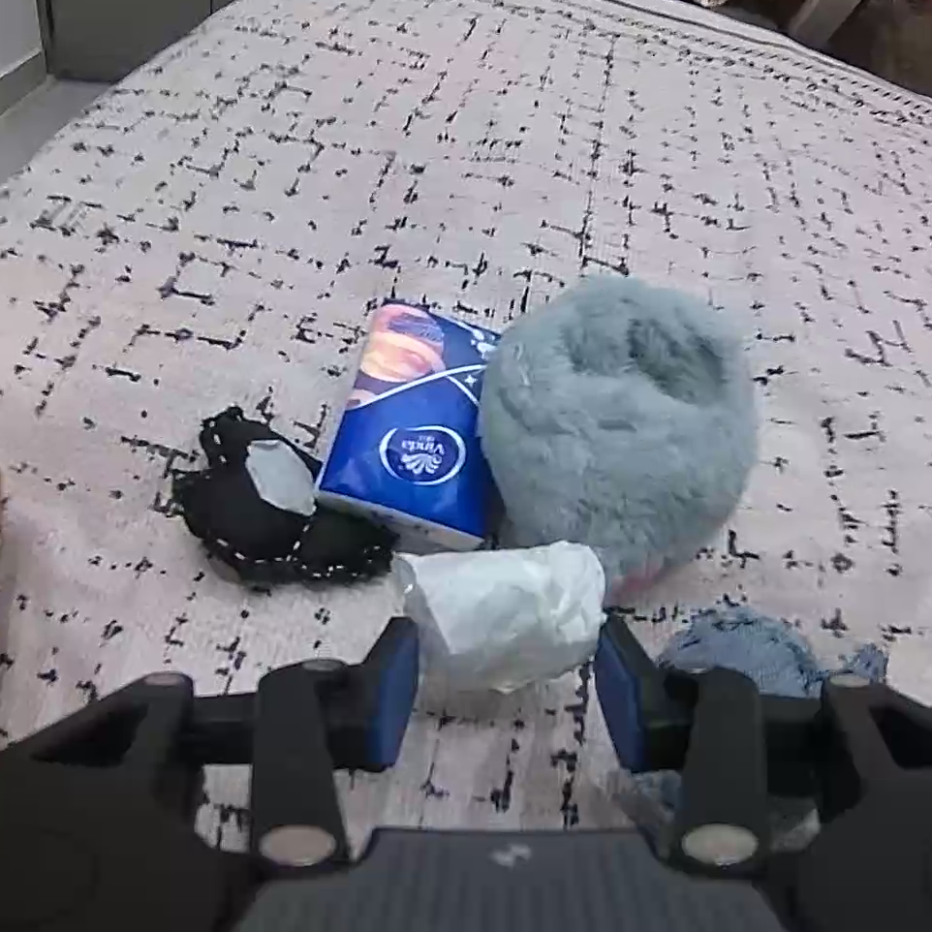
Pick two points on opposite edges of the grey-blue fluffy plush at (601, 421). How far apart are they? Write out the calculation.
Actual size ≈ 7.7 cm
Edges: (488, 363), (742, 493)
Size in the image = √((742 − 488)² + (493 − 363)²) = 285 px
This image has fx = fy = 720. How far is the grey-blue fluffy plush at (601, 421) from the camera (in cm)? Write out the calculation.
Depth = focal length × actual size ÷ size in the image = 720 × 7.7 ÷ 285 = 19.5 cm
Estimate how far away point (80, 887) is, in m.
0.047
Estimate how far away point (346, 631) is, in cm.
19.8
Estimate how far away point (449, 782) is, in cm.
17.8
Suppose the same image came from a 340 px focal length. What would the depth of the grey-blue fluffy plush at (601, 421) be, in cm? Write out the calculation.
Depth = focal length × actual size ÷ size in the image = 340 × 7.7 ÷ 285 = 9.2 cm
